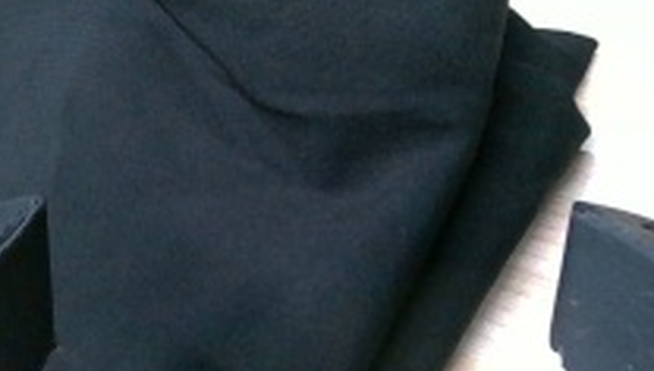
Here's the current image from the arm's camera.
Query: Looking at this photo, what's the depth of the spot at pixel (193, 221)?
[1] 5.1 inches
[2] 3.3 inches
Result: 1
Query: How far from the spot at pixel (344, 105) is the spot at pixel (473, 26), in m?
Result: 0.024 meters
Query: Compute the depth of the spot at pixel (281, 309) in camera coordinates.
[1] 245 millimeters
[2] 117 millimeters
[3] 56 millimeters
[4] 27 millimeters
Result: 2
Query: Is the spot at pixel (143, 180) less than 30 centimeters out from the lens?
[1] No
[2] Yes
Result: 2
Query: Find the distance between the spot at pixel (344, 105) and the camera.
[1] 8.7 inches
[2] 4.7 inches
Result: 2
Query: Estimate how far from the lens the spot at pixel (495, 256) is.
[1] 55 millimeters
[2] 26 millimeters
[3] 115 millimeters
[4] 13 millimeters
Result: 3
